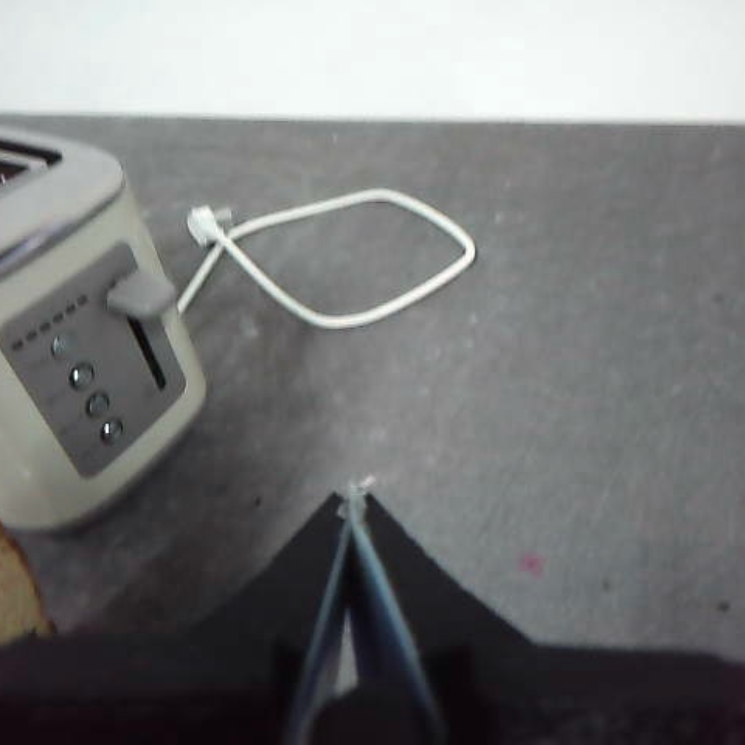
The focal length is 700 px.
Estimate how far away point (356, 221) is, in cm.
62.6
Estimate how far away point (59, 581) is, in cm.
38.9
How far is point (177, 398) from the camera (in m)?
0.42
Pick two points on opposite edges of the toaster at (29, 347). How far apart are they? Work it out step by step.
True size ≈ 21.4 cm
Opposite edges: (29, 134), (29, 526)
Size in the image = 526 − 134 = 392 px
